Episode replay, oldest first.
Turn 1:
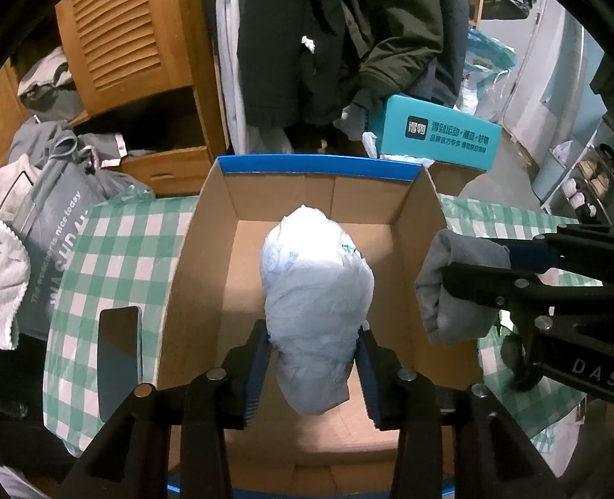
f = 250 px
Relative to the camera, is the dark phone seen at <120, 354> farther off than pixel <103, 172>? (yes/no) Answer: no
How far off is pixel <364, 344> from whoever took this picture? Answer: roughly 0.093 m
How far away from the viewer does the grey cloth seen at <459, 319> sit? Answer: roughly 0.111 m
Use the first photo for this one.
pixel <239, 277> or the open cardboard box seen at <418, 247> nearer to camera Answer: the open cardboard box seen at <418, 247>
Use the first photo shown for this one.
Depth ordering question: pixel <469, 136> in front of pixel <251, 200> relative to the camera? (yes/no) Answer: no
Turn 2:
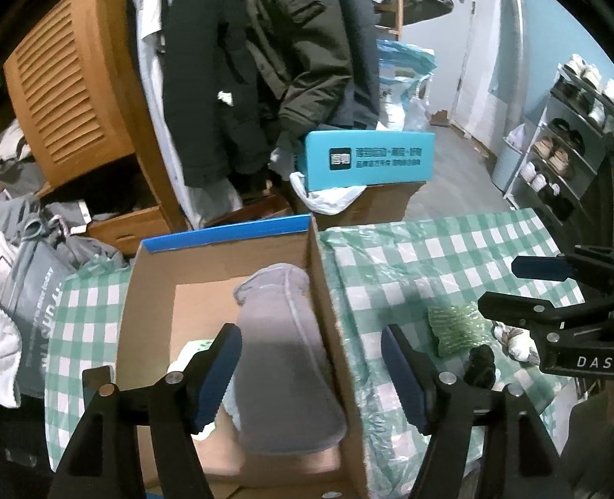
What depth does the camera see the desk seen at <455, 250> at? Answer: roughly 0.403 m
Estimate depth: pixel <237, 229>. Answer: roughly 0.286 m
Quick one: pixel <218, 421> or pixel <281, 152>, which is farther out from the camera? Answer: pixel <281, 152>
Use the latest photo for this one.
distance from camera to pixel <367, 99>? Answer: roughly 0.488 m
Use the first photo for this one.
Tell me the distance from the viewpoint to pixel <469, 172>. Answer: roughly 0.563 m
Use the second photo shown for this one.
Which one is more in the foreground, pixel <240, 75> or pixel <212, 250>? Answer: pixel <212, 250>
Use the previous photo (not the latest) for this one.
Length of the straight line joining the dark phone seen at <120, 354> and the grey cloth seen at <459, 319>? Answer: roughly 0.353 m
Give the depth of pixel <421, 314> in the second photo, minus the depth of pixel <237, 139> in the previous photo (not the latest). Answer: -0.272 m
